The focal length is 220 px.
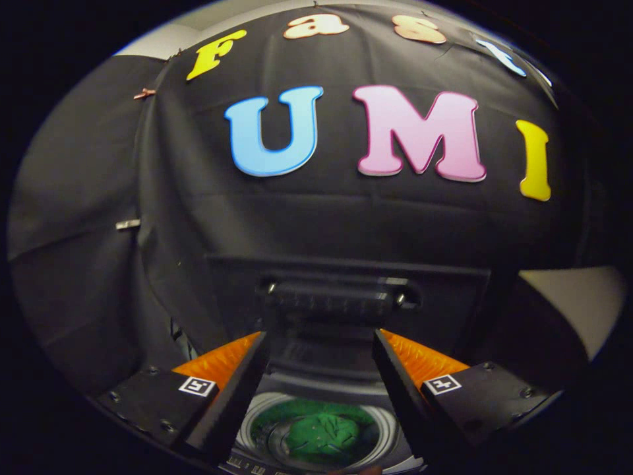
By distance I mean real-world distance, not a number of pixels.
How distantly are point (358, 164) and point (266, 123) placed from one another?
31.6 cm

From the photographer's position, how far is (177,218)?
70.0cm

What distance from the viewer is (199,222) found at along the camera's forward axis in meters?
0.670

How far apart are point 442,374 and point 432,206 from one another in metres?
0.546

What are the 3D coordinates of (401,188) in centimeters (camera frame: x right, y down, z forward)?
(22.4, -15.2, 53.1)

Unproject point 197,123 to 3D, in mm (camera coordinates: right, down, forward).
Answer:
(-443, -487, 603)

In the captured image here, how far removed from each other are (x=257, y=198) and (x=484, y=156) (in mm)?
693

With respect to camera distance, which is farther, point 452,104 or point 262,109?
point 262,109

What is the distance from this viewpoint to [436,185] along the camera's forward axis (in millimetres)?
507

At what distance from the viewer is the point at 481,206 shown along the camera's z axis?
1.585 ft

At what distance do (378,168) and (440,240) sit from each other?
0.937 ft

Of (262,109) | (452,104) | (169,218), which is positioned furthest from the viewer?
(169,218)

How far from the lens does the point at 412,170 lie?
1.682ft

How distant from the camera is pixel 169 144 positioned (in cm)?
64.8

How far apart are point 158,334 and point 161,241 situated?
22.46 inches

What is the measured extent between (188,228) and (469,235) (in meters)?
0.924

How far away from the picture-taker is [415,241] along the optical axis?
554 mm

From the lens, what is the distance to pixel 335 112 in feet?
1.677

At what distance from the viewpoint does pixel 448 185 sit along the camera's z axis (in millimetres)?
497

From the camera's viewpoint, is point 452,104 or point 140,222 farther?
point 140,222

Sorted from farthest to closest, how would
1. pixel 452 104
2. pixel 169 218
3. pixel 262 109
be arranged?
pixel 169 218 → pixel 262 109 → pixel 452 104

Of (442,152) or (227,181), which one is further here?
(227,181)

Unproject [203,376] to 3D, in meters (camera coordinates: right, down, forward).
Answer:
(-0.059, 0.079, 0.076)
